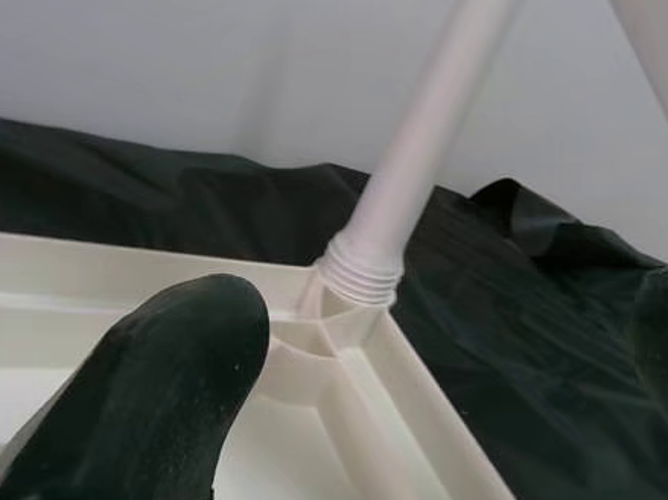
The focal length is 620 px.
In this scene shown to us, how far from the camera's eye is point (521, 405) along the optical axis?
1.401 ft

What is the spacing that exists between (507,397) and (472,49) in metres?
0.243

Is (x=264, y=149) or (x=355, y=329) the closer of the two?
(x=355, y=329)

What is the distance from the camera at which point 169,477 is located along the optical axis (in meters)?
0.068

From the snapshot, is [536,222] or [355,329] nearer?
[355,329]

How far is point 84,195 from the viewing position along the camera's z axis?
18.51 inches

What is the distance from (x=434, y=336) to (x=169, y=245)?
0.661 feet

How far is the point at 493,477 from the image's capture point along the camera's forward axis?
0.285 metres

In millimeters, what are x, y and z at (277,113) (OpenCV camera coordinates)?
(-47, -119, 546)

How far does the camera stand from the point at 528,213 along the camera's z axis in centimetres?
69.0

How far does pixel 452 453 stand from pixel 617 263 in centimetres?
42.8

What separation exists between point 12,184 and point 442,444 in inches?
13.35

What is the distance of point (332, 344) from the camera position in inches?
13.92

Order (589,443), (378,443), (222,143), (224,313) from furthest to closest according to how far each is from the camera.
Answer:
1. (222,143)
2. (589,443)
3. (378,443)
4. (224,313)

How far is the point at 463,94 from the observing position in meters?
0.320

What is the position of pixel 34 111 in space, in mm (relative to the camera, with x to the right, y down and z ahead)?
(-213, -99, 470)

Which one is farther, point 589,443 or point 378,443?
point 589,443

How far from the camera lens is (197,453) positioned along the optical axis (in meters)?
0.075

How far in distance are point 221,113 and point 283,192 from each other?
0.087 m

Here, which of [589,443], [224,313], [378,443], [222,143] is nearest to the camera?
[224,313]

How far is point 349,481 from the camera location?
0.299 metres

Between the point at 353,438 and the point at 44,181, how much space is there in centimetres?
29.4

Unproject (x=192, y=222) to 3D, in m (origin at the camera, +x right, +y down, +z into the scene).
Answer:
(-0.107, -0.021, 0.490)
